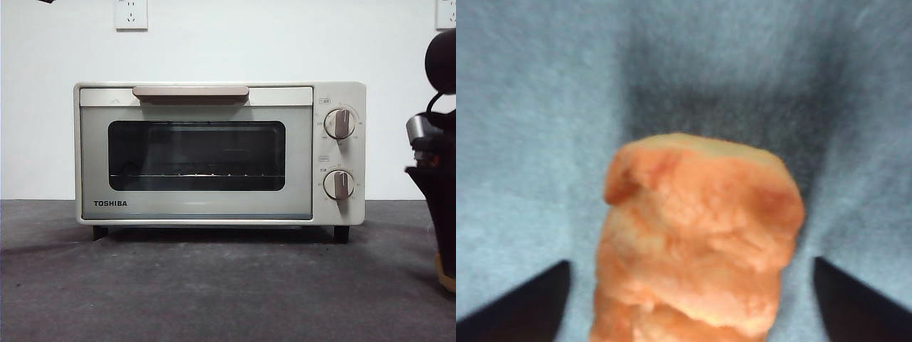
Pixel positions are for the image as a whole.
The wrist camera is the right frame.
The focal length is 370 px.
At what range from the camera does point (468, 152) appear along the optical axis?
0.490ft

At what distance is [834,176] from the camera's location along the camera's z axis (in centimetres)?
12.2

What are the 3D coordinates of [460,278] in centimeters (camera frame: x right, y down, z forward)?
(-9.9, 4.8, 16.8)

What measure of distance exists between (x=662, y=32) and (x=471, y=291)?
139mm

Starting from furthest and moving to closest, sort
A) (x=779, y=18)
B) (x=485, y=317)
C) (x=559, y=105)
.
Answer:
(x=559, y=105)
(x=779, y=18)
(x=485, y=317)

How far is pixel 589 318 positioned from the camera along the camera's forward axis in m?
0.158

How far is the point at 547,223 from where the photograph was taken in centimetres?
15.0

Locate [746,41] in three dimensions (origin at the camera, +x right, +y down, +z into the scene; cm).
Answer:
(1.9, -4.0, 11.7)

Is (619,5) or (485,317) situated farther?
(619,5)

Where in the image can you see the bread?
(697, 273)

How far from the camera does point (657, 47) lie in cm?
12.3

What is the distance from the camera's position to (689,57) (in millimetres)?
122

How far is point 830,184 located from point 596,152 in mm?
82

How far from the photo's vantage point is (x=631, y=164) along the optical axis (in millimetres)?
95

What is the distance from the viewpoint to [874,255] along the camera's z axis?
0.414 ft

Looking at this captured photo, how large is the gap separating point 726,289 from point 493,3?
12.2 centimetres

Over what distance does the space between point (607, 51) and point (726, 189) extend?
7.0 cm

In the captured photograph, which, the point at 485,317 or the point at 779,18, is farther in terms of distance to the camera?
the point at 779,18
